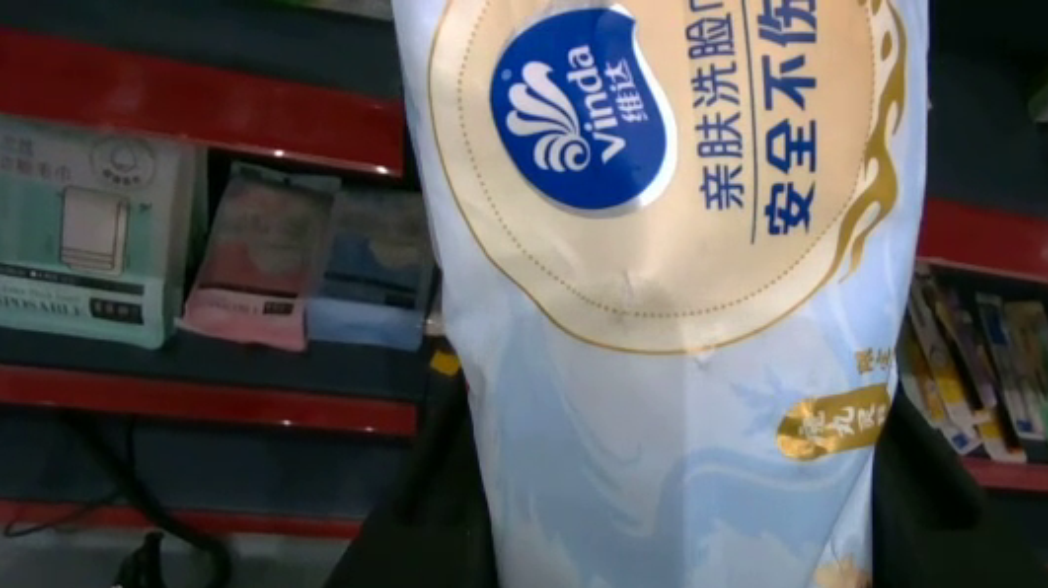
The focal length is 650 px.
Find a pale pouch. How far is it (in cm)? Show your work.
Pixel: (267, 237)
Edge pixels: (210, 244), (320, 267)
Size in the image = √((320 - 210)² + (267 - 244)²) = 112 px
Physical size ≈ 11.5 cm
Distance = focal length · physical size / size in the image = 650 · 11.5 / 112 = 66.7 cm
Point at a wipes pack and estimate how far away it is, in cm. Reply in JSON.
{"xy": [87, 190], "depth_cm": 60.9}
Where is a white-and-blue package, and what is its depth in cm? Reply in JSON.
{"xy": [368, 306], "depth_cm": 68.6}
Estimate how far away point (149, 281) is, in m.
0.631
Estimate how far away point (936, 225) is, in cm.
40.4
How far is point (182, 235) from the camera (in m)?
0.649
